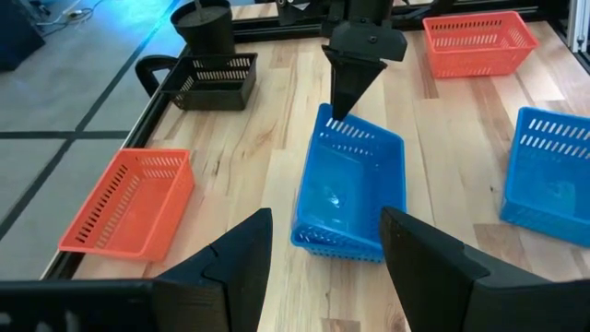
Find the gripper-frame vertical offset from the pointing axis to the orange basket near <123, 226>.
0.157 m down.

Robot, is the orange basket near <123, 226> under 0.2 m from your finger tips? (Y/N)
N.

